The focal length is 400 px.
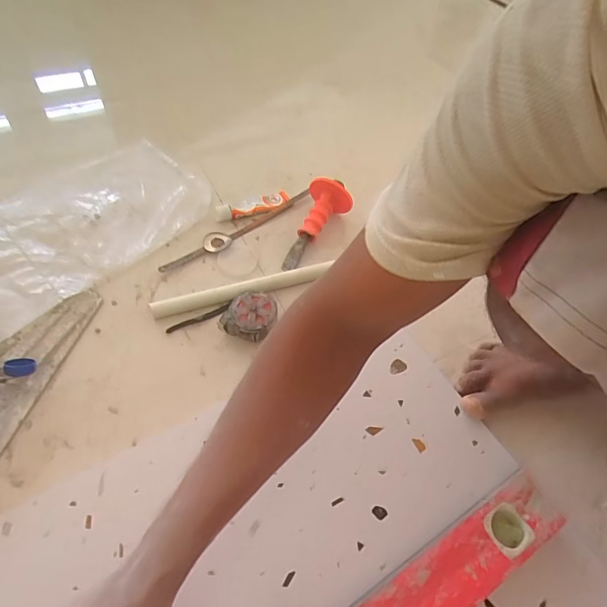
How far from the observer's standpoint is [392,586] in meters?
0.373

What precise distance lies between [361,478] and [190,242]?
0.430 meters

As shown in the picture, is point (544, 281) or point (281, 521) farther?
point (281, 521)

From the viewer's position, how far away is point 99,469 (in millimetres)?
436

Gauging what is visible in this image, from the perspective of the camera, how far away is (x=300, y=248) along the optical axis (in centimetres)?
63.1

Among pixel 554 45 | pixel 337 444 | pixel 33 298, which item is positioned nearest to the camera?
pixel 554 45

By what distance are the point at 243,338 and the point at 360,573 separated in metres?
0.294

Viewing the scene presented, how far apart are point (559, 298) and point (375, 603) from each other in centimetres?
33.0

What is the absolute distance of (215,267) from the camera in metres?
0.615

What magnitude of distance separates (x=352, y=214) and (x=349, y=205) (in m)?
0.021

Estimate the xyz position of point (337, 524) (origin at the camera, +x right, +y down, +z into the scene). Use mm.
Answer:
(36, 231, 422)

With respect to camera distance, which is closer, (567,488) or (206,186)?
(567,488)

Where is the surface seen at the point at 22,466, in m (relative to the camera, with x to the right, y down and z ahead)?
(-0.302, 0.175, 0.433)

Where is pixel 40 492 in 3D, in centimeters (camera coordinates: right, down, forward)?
(-27.3, 19.6, 41.8)

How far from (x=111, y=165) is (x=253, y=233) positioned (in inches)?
11.85

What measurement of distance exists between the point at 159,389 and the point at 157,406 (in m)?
0.023

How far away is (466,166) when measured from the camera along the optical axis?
20.4cm

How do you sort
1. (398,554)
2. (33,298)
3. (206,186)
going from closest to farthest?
1. (398,554)
2. (33,298)
3. (206,186)

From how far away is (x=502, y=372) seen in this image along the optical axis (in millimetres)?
525

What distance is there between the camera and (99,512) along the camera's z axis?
412mm

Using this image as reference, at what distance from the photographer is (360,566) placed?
0.401 m

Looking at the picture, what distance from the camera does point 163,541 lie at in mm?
287

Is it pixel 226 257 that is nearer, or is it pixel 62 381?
pixel 62 381
